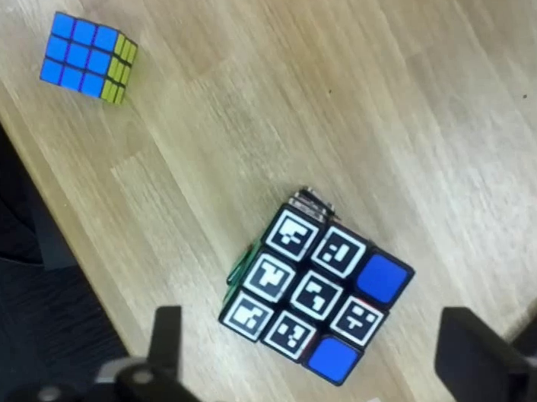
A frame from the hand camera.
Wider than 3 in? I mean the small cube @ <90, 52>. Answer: nope
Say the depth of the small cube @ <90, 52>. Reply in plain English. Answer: The small cube @ <90, 52> sits about 9.1 in away.
